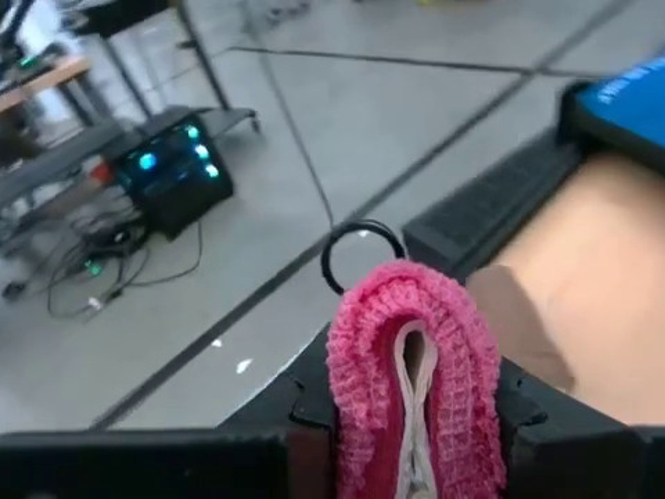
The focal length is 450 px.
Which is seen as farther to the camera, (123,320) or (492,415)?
(123,320)

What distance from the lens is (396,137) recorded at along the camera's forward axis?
2448mm

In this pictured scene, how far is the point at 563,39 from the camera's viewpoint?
271.1 centimetres

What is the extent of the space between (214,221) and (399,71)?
67.34 inches

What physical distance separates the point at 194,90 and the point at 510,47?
236.1cm

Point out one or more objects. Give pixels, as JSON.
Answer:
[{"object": "pink roll", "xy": [410, 363]}]

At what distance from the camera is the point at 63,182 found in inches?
105.98

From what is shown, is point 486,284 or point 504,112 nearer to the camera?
point 486,284

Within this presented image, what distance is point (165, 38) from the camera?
3505 millimetres

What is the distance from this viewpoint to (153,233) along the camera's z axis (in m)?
2.50

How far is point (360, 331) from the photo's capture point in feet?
0.25

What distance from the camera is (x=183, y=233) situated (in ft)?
7.87

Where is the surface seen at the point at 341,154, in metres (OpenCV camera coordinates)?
(0.051, -0.524, 2.494)

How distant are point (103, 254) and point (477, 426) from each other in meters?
2.73

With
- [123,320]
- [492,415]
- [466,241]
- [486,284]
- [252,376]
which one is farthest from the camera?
[123,320]

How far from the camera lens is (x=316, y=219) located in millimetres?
2119

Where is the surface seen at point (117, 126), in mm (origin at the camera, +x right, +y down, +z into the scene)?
(-1094, -622, 2310)

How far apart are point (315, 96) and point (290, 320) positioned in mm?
2073
